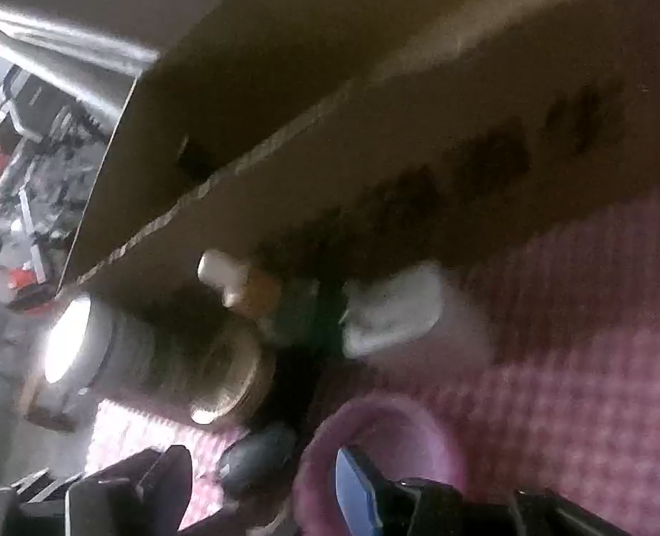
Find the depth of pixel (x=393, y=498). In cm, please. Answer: About 9.1 cm.
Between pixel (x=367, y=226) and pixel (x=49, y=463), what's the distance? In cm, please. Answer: About 171.8 cm.
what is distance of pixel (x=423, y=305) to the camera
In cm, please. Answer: About 19.2 cm.
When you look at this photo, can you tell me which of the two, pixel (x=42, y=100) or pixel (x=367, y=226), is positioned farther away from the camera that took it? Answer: Pixel (x=42, y=100).
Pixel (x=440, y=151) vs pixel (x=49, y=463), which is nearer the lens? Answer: Pixel (x=440, y=151).
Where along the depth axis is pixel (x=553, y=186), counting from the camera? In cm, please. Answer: About 18.9 cm.
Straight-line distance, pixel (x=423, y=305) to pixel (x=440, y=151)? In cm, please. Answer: About 5.5 cm.
